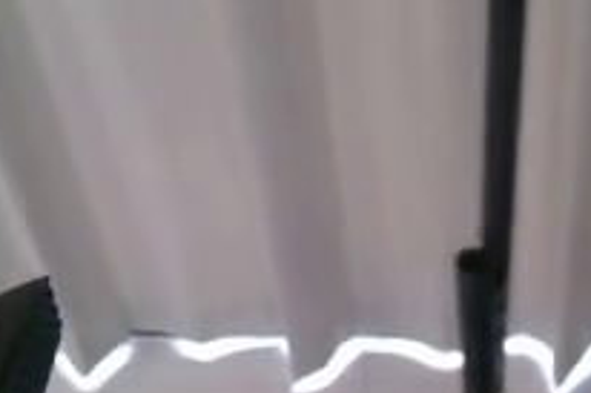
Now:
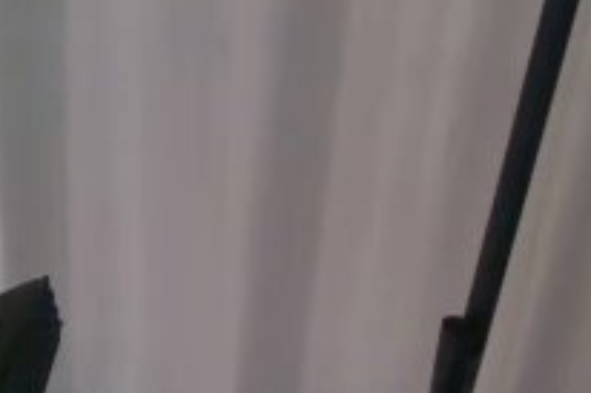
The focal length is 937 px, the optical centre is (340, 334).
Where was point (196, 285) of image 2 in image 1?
[213, 174]
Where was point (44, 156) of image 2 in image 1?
[18, 79]
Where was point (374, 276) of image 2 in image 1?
[395, 123]
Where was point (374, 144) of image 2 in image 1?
out of view
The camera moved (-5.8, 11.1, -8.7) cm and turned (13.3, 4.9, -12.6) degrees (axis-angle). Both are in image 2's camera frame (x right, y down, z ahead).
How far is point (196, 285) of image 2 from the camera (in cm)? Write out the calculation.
Same point in image 1: (213, 174)
Lens distortion: small
Corrected for the turn = (213, 174) rotated by (-13.3, -4.9, 12.6) degrees = (148, 358)
Shift in y = 358 - 285 = 73 px
Pixels from centre = 358 - 334 = 24 px
Depth = (focal length * move down - pixels from centre * move ahead) / shift = (937 * 11.1 - 24 * (-8.7)) / 73 = (10400.7 - (-208.8)) / 73 = 10609.5 / 73 = 145.3 cm
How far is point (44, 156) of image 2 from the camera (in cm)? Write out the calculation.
Same point in image 1: (18, 79)
Lens distortion: small
Corrected for the turn = (18, 79) rotated by (-13.3, -4.9, 12.6) degrees = (-18, 226)
Shift in y = 226 - 156 = 70 px
Pixels from centre = 226 - 334 = -108 px
Depth = (focal length * move down - pixels from centre * move ahead) / shift = (937 * 11.1 - (-108) * (-8.7)) / 70 = (10400.7 - 939.6) / 70 = 9461.1 / 70 = 135.2 cm
